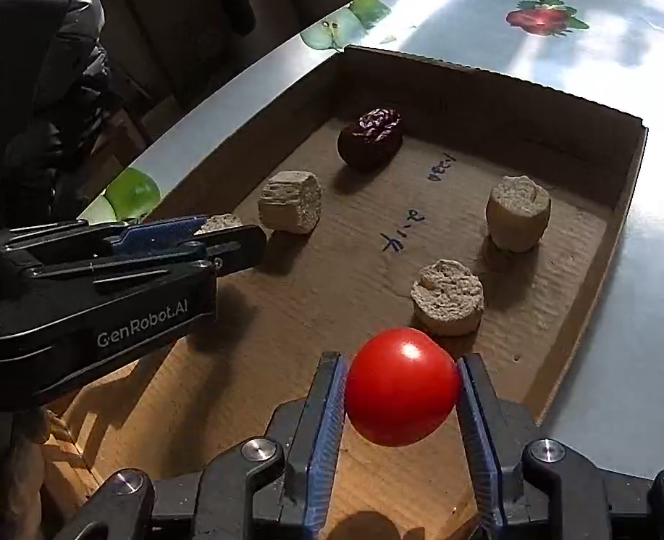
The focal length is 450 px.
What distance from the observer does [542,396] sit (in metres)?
0.13

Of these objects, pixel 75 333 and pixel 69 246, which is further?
pixel 69 246

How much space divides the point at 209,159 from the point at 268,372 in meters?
0.12

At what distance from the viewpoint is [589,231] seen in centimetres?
18.2

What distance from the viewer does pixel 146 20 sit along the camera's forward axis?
1.53 meters

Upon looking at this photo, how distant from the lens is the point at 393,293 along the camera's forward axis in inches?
7.65

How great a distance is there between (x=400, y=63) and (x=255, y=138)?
0.324ft

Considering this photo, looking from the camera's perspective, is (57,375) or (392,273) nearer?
(57,375)

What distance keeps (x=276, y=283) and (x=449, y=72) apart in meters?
0.15

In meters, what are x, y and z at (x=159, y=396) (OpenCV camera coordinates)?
(-0.085, 0.061, 0.200)

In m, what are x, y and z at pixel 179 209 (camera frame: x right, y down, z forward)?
(-0.086, -0.032, 0.238)

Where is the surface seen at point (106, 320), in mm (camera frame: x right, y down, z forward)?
(-56, 13, 99)

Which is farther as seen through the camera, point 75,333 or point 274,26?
point 274,26

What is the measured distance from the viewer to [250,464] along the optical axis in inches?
3.07

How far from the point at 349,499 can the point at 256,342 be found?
8.3 centimetres

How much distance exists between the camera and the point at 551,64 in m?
0.26

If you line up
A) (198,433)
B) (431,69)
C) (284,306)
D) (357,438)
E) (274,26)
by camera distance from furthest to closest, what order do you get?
1. (274,26)
2. (431,69)
3. (284,306)
4. (198,433)
5. (357,438)

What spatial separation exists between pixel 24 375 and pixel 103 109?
1.19 meters

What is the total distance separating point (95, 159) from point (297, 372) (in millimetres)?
1063

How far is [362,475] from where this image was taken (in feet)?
0.51

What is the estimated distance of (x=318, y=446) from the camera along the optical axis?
8.5cm

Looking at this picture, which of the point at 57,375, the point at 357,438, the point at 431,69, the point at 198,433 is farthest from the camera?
the point at 431,69

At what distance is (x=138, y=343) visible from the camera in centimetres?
10.9
